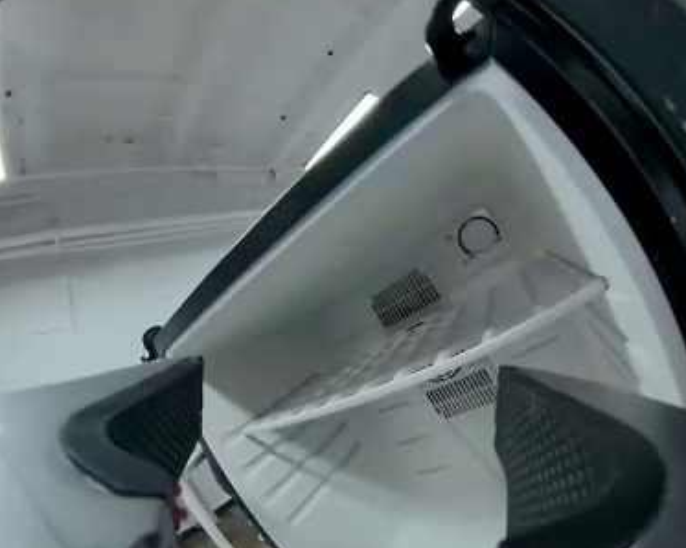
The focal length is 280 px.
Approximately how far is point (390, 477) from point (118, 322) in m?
3.147

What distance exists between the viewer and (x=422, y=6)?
2.479 meters

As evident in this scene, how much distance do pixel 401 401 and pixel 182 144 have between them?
3.740 meters

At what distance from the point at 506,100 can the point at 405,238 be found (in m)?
0.251

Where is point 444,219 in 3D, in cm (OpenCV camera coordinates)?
(12.3, -6.4, 31.9)

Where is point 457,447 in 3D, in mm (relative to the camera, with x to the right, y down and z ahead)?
(153, 242, 340)

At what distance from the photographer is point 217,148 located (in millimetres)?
3328

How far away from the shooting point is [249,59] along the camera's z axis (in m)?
2.372

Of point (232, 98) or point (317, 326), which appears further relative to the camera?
point (232, 98)

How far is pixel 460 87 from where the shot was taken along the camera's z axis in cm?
10.2

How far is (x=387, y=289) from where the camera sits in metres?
0.375

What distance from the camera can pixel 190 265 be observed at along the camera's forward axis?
3201 mm

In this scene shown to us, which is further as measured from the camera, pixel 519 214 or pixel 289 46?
pixel 289 46

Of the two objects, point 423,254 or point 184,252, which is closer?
point 423,254

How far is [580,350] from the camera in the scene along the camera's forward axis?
0.252 metres

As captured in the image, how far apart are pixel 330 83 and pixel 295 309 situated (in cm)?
389.0

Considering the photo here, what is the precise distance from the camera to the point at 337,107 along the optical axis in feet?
12.477
